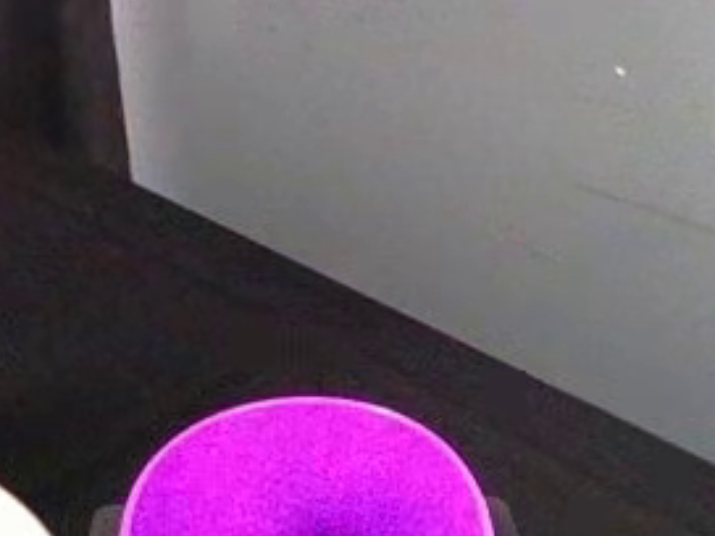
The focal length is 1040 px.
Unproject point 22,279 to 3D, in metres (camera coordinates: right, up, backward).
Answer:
(-0.163, -0.006, -0.493)

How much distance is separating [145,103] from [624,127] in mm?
483

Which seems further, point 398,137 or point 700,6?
point 398,137

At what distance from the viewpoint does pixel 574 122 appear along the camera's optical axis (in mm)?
734

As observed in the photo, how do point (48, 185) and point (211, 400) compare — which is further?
point (48, 185)

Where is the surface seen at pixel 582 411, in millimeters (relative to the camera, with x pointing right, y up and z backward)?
(91, -58, -449)

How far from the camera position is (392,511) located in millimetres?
166

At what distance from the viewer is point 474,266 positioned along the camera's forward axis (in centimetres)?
83.5

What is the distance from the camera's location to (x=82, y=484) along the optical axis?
15.20 inches

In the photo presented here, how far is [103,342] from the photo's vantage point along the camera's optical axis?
458 millimetres

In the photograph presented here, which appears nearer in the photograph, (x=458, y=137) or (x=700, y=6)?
(x=700, y=6)

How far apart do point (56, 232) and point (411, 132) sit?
36.3 cm

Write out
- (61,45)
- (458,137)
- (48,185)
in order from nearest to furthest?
(48,185)
(458,137)
(61,45)

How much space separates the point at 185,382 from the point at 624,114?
40.0cm

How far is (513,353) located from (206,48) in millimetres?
375

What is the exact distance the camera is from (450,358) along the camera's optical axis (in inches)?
18.60

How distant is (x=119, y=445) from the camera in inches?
15.96

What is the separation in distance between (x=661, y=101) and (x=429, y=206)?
0.686 feet

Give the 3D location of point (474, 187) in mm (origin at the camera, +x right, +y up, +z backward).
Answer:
(88, 62, -805)

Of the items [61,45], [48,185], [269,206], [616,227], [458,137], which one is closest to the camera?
[48,185]

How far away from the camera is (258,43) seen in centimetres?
87.8

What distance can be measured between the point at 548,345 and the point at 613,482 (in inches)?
16.22

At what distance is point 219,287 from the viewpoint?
501 mm
